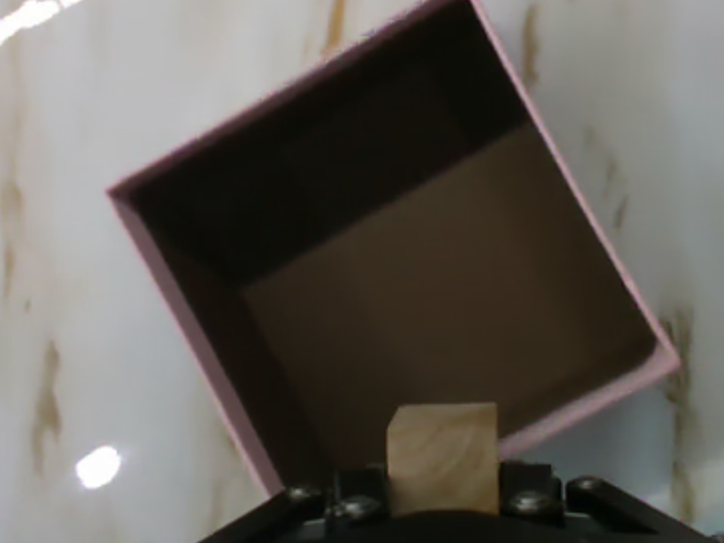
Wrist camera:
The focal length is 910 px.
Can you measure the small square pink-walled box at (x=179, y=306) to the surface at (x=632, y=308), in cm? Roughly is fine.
17 cm.
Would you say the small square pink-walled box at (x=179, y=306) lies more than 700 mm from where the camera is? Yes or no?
No.
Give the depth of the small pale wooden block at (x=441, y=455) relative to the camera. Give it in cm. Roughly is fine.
15 cm.
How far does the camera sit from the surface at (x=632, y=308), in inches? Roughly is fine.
14 in.
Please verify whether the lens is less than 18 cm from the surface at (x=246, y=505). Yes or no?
No.
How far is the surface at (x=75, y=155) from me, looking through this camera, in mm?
399 mm.
